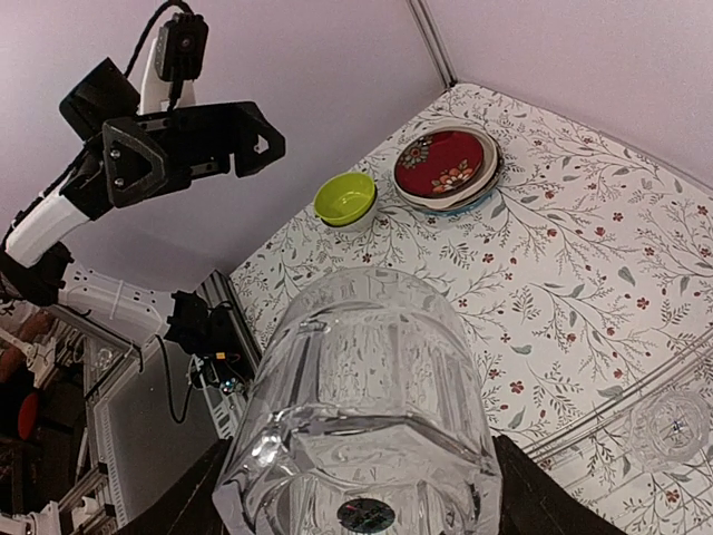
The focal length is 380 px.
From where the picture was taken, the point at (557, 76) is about 56cm away.
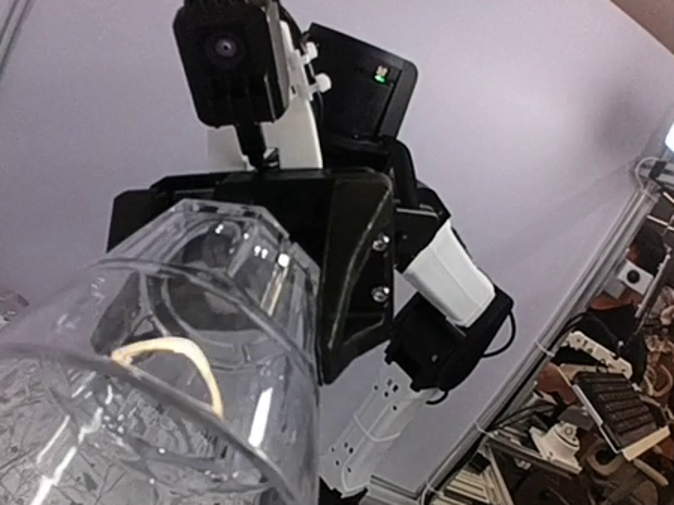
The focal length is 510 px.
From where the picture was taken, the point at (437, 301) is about 46cm away.
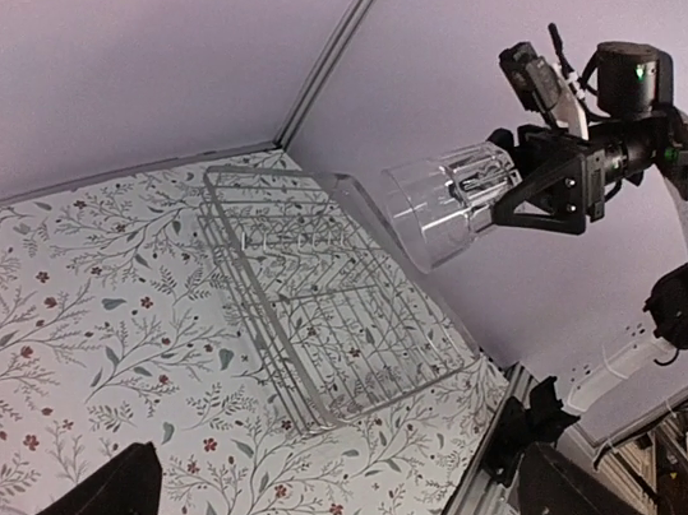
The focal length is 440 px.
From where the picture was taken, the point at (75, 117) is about 51cm away.
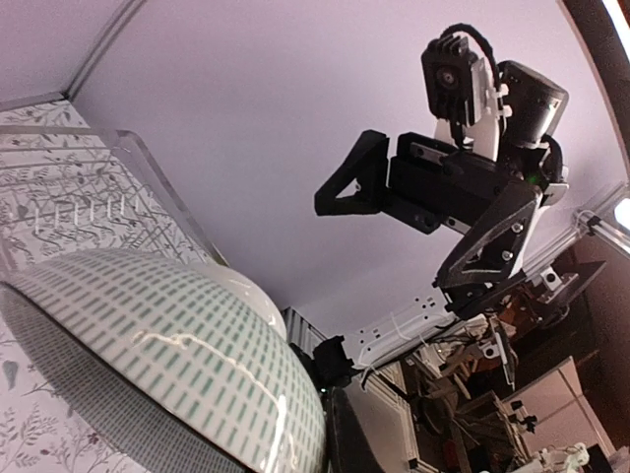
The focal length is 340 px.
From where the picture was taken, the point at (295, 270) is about 74cm away.
